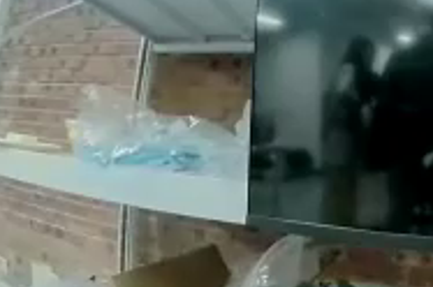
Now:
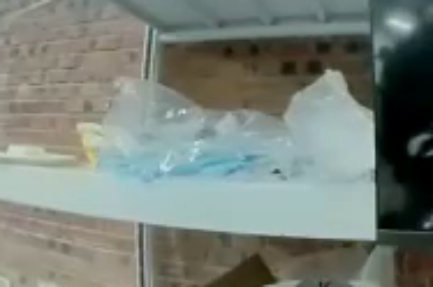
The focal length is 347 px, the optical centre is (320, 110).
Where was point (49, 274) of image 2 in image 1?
[42, 256]
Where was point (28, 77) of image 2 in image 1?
[37, 75]
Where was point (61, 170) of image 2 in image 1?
[52, 155]
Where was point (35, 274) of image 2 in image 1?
[30, 255]
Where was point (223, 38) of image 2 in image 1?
[210, 51]
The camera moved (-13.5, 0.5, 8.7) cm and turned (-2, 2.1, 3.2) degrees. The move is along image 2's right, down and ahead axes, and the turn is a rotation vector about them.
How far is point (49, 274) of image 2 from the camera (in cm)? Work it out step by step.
Match in image 1: (42, 256)
Lens distortion: too large to triangulate
Depth by eye: about 111.4 cm
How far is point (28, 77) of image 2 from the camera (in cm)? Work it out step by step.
Match in image 1: (37, 75)
Lens distortion: too large to triangulate
Depth by eye: about 120.5 cm
